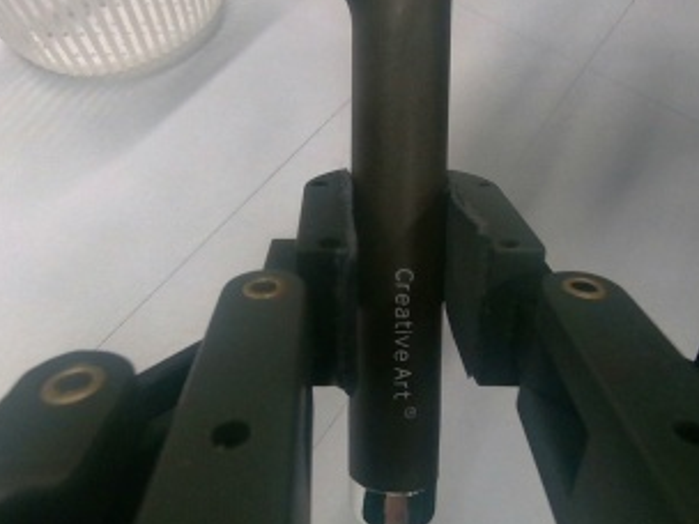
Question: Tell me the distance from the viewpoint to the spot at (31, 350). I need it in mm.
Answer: 197

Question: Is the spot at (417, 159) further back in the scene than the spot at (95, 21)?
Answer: no

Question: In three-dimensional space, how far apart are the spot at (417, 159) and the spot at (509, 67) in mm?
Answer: 215

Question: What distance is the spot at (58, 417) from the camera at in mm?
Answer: 55

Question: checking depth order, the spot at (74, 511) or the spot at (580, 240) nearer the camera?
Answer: spot at (74, 511)

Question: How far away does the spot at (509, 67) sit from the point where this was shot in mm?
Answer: 281

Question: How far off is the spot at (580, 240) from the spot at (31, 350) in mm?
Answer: 240

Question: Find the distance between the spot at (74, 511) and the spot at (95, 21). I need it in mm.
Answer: 244

